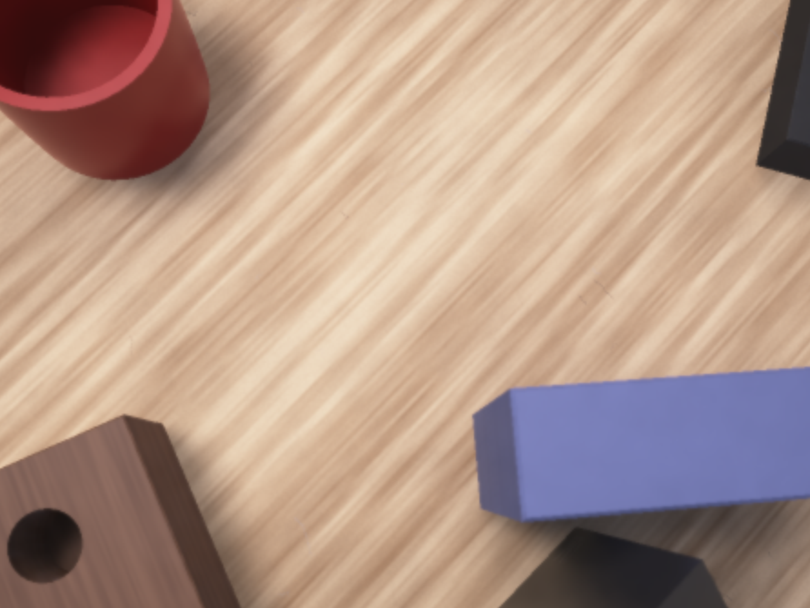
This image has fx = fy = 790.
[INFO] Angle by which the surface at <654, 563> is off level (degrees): 90°
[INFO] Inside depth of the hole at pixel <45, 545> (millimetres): 22 mm
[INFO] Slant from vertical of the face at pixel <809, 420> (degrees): 90°
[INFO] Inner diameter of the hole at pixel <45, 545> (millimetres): 17 mm
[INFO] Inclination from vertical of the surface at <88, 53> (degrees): 90°
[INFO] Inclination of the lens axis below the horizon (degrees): 77°
